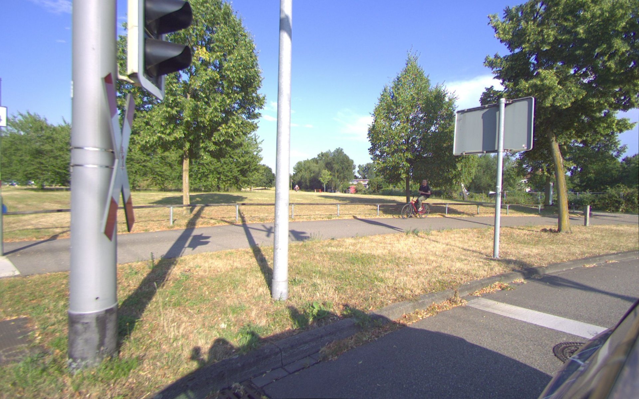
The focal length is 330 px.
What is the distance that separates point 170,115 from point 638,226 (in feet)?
66.7

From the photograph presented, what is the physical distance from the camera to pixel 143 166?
3946cm

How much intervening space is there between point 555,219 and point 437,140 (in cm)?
740

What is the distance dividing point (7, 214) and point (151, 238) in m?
10.1

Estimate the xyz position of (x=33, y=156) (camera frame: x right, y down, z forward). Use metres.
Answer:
(-30.28, -4.06, 35.51)

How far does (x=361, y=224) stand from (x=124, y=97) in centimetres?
1046

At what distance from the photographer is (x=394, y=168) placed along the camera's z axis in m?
21.0

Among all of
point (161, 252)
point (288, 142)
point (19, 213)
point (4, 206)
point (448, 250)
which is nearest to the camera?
point (288, 142)

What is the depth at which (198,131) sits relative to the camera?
41.8ft

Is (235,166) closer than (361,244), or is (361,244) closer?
(361,244)

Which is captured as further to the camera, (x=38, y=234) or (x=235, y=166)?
(x=235, y=166)

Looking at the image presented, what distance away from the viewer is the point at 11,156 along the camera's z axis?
34.6 m

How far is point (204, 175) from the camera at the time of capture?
124ft

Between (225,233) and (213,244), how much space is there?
1735 millimetres

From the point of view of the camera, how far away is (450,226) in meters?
13.0

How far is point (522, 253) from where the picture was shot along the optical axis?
7557 millimetres

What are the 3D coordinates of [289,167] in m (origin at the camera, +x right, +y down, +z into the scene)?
(-0.33, -0.35, 4.30)

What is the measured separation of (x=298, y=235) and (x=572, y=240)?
8.36 m

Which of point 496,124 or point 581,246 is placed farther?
point 581,246

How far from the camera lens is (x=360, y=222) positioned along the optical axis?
43.6ft

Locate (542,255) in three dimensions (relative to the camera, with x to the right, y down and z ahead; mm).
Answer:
(4979, 1261, 7247)

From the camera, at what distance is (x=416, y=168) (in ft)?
59.7

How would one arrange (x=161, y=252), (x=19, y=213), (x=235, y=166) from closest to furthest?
(x=161, y=252)
(x=19, y=213)
(x=235, y=166)
